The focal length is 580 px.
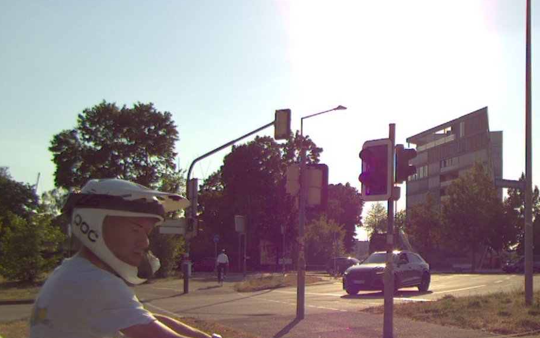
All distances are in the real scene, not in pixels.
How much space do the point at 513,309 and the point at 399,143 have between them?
4.75 meters

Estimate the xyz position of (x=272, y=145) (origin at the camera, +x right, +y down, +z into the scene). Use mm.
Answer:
(508, -2588, 69321)

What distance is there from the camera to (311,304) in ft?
48.4

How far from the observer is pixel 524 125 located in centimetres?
1366

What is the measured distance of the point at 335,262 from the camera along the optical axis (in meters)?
44.2

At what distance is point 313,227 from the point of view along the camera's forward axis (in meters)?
77.0

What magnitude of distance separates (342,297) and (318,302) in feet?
8.74

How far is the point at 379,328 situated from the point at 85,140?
7507 cm

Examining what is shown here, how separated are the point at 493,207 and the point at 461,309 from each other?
6029cm

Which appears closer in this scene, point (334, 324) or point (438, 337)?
point (438, 337)

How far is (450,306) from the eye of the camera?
488 inches

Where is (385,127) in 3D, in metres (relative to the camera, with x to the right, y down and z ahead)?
(1.97, -0.67, 9.83)

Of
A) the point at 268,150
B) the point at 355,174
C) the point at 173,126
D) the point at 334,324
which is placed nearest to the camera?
the point at 355,174

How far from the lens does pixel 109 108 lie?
75869 mm

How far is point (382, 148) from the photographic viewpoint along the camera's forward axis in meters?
9.54

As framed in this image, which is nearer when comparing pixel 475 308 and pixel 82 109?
pixel 475 308

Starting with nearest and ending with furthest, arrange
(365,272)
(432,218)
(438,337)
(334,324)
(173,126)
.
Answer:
(438,337) → (334,324) → (365,272) → (432,218) → (173,126)

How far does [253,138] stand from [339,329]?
63721 mm

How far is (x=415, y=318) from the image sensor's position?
11.2 meters

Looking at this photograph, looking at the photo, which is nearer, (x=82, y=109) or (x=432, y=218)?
(x=432, y=218)

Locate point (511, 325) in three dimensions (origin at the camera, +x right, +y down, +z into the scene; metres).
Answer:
(4.34, 2.68, 9.75)

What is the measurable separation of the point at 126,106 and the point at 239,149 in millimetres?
15610

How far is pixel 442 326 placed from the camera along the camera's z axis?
992 centimetres
